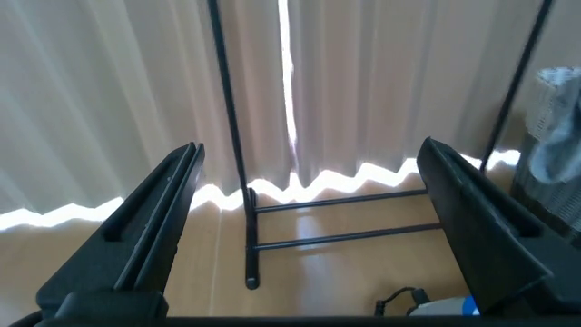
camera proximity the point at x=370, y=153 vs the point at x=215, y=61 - the point at x=215, y=61
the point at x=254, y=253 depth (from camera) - 924 millimetres
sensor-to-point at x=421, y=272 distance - 846 millimetres
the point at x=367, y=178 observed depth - 1159 millimetres
